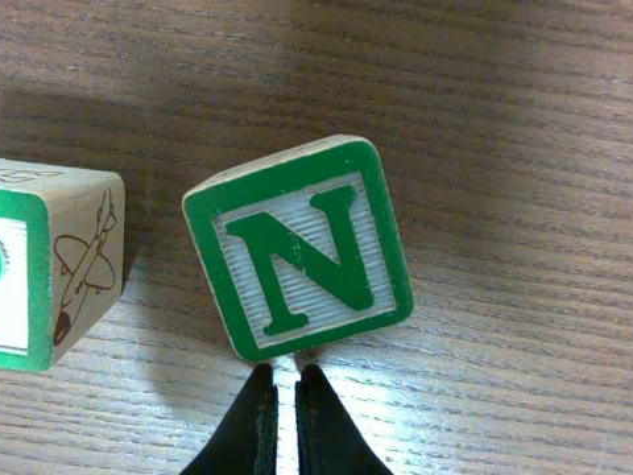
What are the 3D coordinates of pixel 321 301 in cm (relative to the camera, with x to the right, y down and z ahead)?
(0.1, 1.0, 6.7)

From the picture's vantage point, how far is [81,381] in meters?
0.102

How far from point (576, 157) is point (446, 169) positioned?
2.8 cm

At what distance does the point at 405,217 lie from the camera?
0.096 meters

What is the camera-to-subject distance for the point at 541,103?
9.2 cm

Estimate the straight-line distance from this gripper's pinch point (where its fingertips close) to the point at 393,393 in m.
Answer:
0.030

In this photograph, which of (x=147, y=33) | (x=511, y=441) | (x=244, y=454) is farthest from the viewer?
(x=511, y=441)

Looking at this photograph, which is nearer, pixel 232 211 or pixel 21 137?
pixel 232 211

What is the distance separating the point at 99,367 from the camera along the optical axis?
0.332 feet

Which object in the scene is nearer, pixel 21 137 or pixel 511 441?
pixel 21 137

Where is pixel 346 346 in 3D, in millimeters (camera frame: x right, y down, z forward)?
(7, 26, 103)

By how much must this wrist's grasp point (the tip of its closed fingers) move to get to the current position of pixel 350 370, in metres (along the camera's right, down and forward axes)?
(0.017, -0.002, 0.010)

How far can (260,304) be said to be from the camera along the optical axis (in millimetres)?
67

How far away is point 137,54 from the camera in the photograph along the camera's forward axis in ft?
0.280

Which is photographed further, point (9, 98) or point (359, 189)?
point (9, 98)

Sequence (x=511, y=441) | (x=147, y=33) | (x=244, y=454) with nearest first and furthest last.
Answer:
(x=244, y=454) < (x=147, y=33) < (x=511, y=441)

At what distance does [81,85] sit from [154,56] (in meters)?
0.017

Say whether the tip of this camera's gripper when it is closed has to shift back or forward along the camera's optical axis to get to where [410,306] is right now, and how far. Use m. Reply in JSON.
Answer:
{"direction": "back", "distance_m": 0.027}

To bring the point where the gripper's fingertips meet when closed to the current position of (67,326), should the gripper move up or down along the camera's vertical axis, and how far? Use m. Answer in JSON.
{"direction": "up", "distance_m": 0.018}

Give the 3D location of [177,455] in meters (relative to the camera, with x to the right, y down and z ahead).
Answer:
(-0.036, 0.057, 0.108)

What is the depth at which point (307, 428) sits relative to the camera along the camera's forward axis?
0.069m

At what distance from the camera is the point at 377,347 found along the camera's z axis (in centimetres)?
10.3

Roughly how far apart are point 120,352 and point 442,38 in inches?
3.96

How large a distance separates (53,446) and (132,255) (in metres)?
0.059

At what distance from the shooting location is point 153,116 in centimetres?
8.8

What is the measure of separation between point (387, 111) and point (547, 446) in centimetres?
9.3

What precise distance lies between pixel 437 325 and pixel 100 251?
0.249 feet
